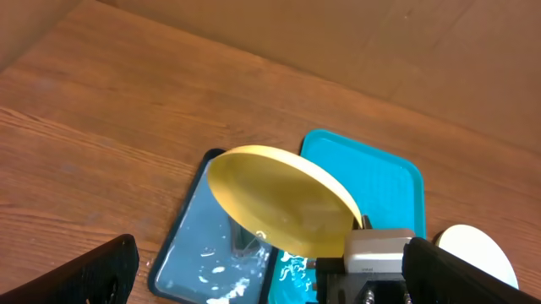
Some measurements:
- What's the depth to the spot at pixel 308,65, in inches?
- 29.3 inches.
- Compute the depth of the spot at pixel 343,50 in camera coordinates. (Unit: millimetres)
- 684 millimetres.
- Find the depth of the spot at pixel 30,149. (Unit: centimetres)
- 49.1 centimetres.
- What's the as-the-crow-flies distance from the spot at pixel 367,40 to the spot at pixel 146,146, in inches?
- 21.7 inches.
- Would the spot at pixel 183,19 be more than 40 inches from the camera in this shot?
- No.
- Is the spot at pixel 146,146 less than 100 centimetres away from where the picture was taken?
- Yes.
